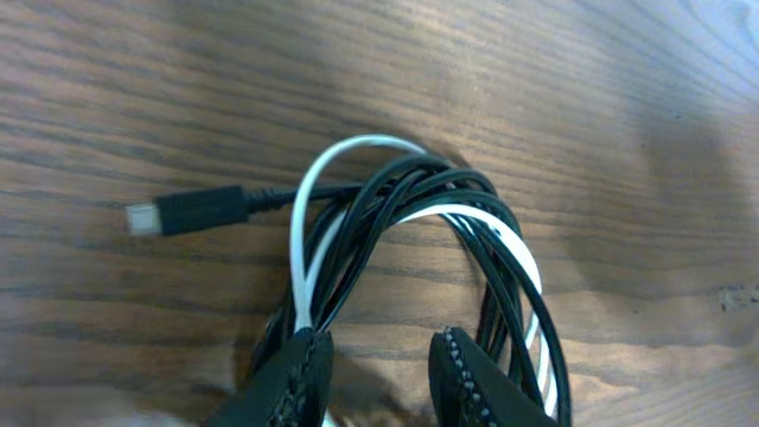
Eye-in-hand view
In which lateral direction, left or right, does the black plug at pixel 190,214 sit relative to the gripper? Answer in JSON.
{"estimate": "left"}
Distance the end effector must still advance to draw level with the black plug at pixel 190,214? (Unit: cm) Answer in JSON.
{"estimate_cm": 2.9}
